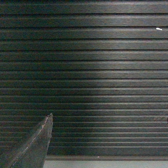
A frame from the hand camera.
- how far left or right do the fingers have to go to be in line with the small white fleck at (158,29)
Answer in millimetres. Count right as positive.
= +112
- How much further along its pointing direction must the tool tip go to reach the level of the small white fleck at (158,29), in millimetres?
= 222
